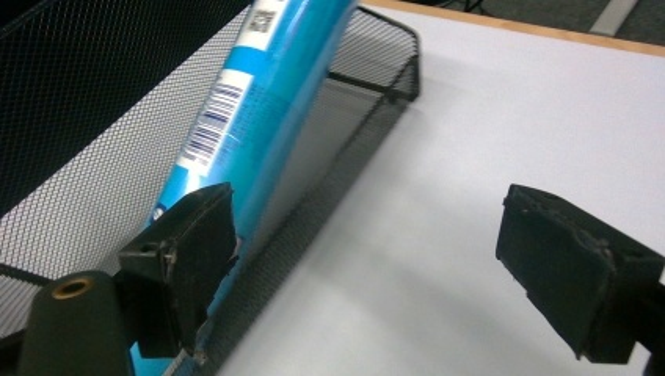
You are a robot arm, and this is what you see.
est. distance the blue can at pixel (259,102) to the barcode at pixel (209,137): 3 cm
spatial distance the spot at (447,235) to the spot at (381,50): 15 cm
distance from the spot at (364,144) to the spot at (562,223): 20 cm
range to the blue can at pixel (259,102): 19 cm
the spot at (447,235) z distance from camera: 24 cm
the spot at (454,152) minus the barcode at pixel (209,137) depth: 9 cm
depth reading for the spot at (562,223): 7 cm
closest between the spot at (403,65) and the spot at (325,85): the spot at (403,65)
